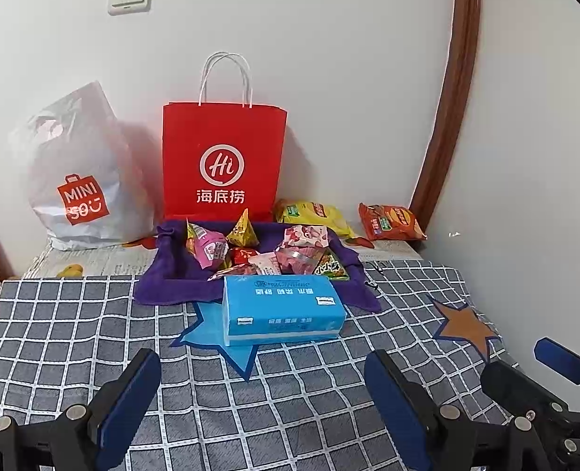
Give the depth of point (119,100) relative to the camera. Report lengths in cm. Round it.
48 cm
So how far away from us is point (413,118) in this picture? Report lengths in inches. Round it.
27 in
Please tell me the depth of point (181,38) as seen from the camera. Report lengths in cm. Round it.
46 cm
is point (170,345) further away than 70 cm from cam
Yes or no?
no
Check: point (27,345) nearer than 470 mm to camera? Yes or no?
yes
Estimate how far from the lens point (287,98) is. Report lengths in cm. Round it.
60 cm
